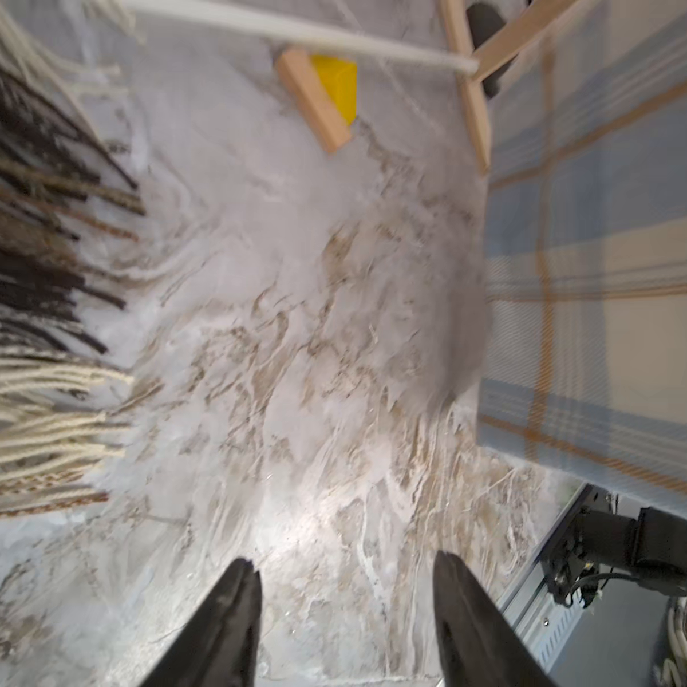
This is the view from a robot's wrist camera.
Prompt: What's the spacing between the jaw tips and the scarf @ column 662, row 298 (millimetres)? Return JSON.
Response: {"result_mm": 211}

